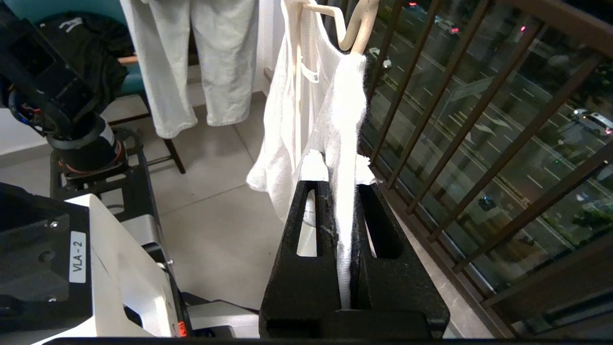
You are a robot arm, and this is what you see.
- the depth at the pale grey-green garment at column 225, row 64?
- 104.0 cm
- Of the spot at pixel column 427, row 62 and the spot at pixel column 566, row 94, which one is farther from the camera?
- the spot at pixel column 427, row 62
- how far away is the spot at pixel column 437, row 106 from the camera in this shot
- 91.2 cm
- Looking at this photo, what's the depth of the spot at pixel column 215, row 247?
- 131.6 cm
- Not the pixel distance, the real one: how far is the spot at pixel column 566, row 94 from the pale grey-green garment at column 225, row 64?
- 93.1 cm
